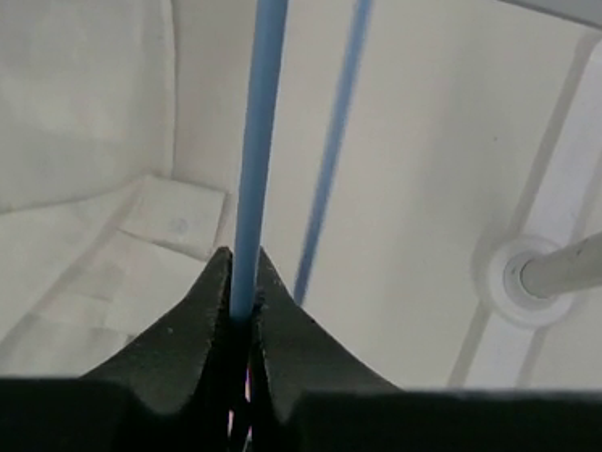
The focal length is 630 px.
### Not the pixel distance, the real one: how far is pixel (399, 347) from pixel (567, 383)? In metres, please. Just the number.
0.109

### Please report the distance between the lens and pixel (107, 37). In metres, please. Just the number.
0.476

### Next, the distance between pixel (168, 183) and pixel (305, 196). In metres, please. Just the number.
0.101

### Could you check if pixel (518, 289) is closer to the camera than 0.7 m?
Yes

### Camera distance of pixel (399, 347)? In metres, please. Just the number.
0.442

